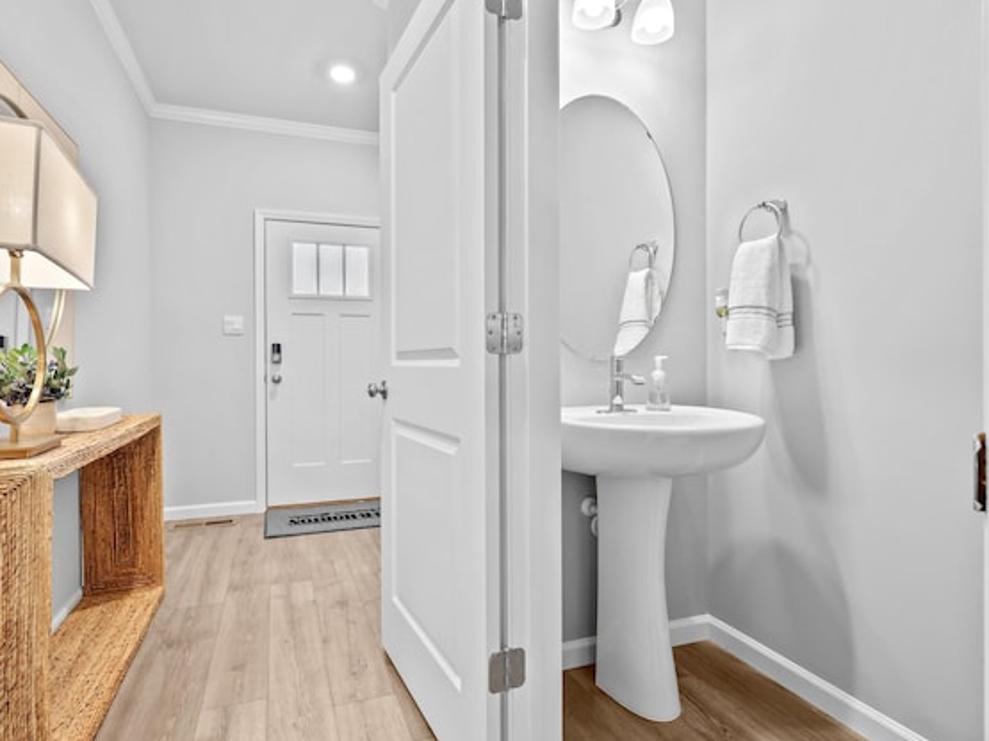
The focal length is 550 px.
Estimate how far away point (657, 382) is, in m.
1.696
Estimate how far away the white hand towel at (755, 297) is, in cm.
158.9
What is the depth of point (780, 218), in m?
1.637
